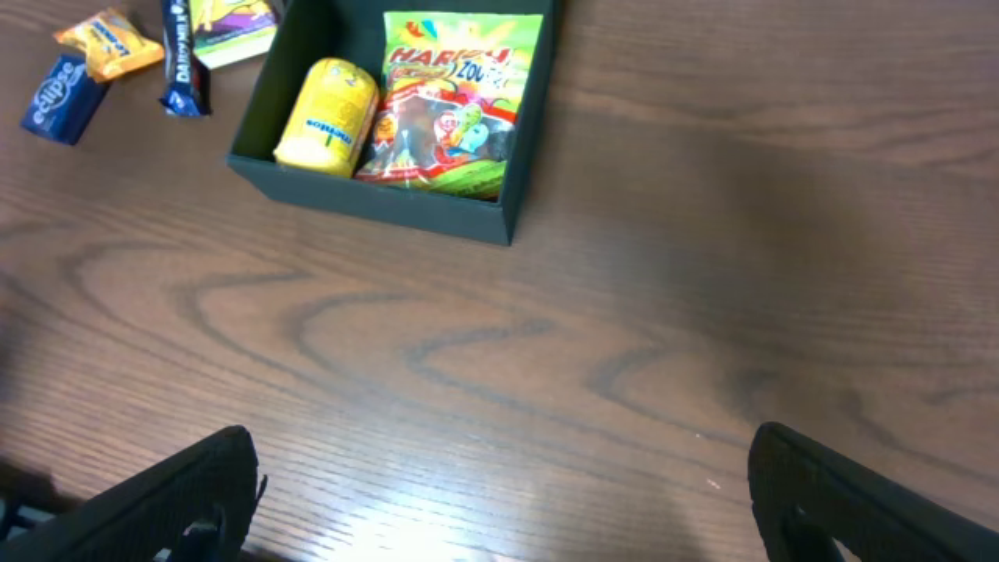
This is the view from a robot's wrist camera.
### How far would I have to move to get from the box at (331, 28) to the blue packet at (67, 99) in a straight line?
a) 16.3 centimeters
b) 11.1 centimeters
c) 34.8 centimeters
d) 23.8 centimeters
d

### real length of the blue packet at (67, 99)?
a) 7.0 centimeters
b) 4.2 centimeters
a

